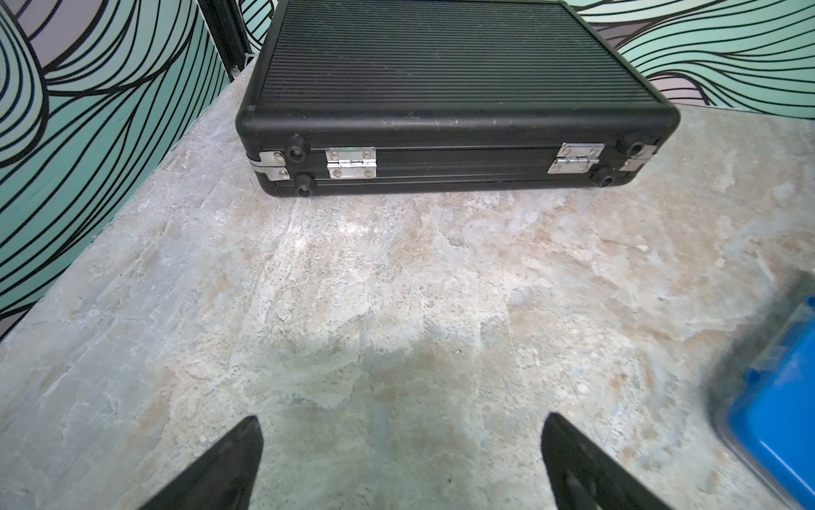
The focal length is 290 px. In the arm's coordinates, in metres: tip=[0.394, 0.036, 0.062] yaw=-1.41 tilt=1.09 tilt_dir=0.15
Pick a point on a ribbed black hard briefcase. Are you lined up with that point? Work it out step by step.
Ribbed black hard briefcase: pixel (400, 96)
Going straight down, the gripper lands at: (400, 440)
Error right in the picture ~ -0.001 m
Error up in the picture ~ 0.182 m
Picture right, in the arm's axes = (cos(yaw), sin(yaw)) = (cos(-1.41), sin(-1.41)) = (0.160, -0.987)
Picture up, in the arm's axes = (-sin(yaw), cos(yaw)) = (0.987, 0.160)
Move = error right * picture right + error up * picture up = -0.001 * (0.160, -0.987) + 0.182 * (0.987, 0.160) = (0.179, 0.030) m
Target = tip + move = (0.394, 0.036) + (0.179, 0.030) = (0.573, 0.066) m
Distance to move = sqrt(0.179**2 + 0.030**2) = 0.181 m
Lined up (within 0.02 m)? 0.181 >= 0.02, so no
